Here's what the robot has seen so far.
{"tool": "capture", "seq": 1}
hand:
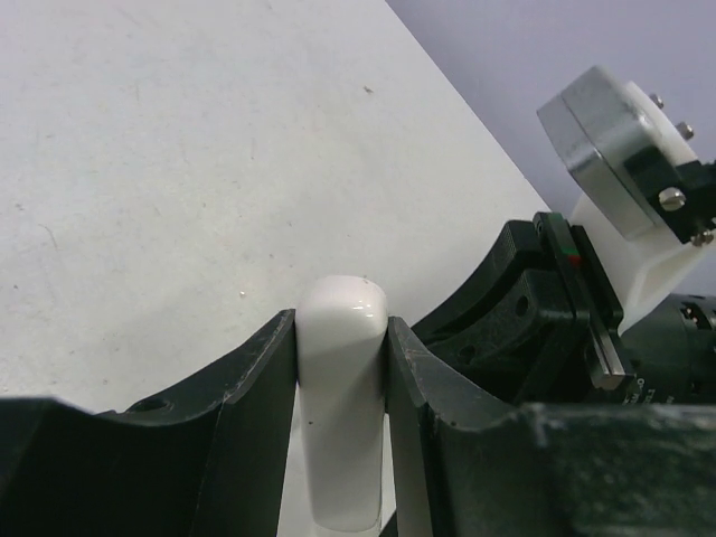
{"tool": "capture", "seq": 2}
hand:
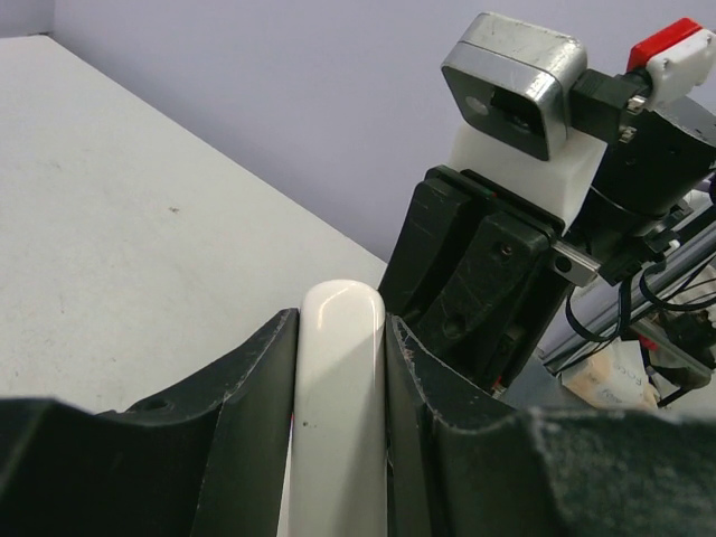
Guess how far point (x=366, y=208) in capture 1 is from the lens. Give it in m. Approximately 0.434 metres.
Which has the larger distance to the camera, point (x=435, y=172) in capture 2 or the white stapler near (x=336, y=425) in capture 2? Point (x=435, y=172) in capture 2 is the farther one.
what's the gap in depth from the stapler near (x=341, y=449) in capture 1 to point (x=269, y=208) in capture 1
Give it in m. It's 0.220 metres deeper.
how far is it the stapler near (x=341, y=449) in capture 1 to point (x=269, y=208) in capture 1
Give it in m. roughly 0.257 metres
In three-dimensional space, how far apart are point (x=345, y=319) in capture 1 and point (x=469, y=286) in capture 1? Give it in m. Looks like 0.087 metres.
